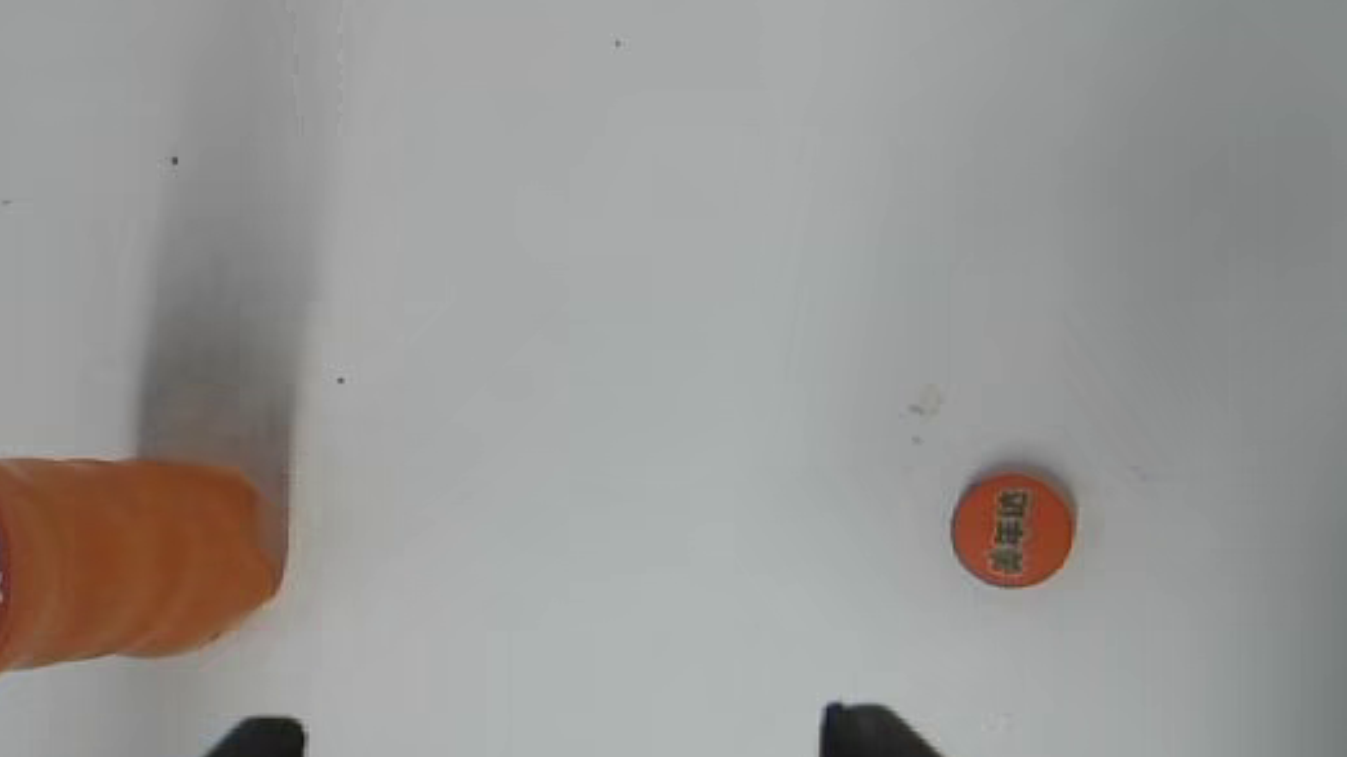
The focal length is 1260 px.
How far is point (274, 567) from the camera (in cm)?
41.1
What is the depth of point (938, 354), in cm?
33.5
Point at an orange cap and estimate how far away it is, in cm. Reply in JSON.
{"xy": [1013, 523], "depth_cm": 32.8}
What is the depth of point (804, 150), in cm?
34.7
